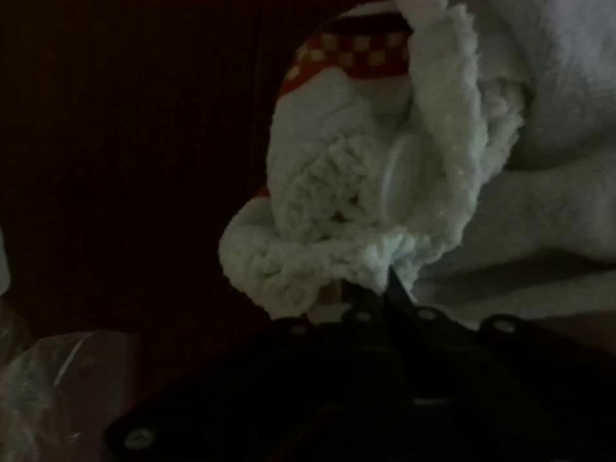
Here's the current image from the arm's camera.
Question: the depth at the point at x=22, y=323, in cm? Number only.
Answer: 28.1

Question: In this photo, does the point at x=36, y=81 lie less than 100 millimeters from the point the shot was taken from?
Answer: No.

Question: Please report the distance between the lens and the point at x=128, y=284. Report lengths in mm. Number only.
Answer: 270

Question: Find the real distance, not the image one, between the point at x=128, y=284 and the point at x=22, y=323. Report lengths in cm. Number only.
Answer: 7.6

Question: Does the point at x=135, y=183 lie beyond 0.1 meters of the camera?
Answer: Yes.

